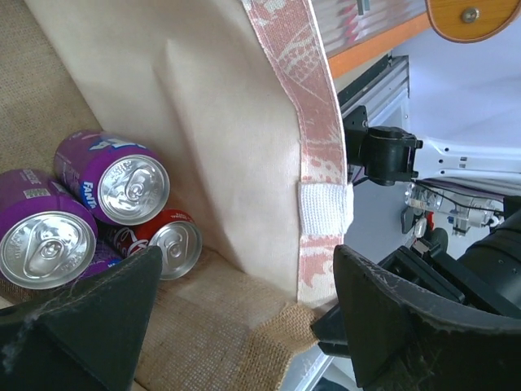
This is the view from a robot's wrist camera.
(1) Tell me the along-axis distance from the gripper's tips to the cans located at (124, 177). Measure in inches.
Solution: 3.3
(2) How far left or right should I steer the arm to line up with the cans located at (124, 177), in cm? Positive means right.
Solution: -9.3
